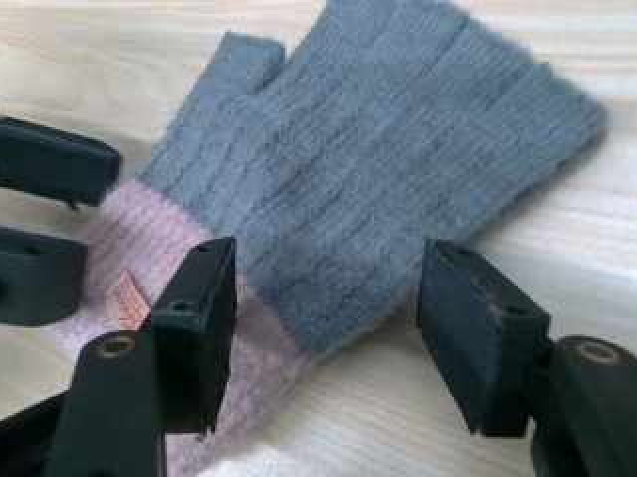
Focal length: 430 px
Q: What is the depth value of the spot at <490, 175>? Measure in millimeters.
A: around 124 millimeters
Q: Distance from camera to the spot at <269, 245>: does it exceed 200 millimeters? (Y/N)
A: N
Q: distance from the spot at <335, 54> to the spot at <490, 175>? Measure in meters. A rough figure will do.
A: around 0.07 meters
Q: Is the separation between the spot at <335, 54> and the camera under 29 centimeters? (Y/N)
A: Y
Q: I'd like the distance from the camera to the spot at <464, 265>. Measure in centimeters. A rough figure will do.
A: around 8 centimeters
